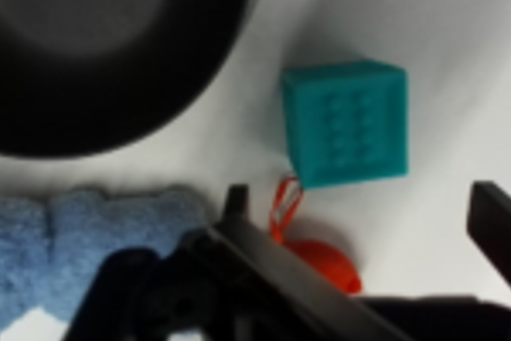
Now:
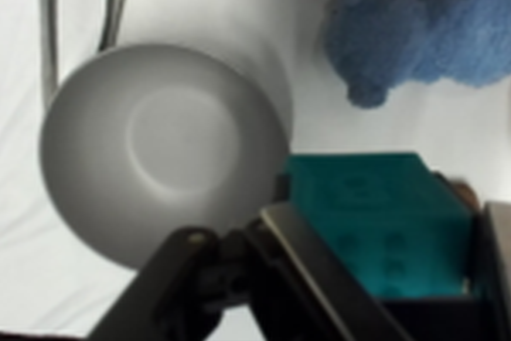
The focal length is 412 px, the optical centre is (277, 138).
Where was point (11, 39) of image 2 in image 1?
out of view
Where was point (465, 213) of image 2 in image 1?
on the gripper
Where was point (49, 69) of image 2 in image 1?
out of view
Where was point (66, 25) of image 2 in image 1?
out of view
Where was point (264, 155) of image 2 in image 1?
out of view
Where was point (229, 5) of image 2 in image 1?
out of view
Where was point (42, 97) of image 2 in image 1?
out of view
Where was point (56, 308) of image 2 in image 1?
out of view
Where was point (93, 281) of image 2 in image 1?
out of view
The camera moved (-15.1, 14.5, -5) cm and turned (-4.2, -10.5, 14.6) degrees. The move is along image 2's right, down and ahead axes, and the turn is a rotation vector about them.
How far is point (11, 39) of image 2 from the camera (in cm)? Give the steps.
Match in image 1: out of view, so can't triangulate
Estimated depth ≈ 31.9 cm
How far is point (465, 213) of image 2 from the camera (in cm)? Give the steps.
Match in image 1: it moves with the camera, so can't triangulate
Estimated depth ≈ 11.9 cm
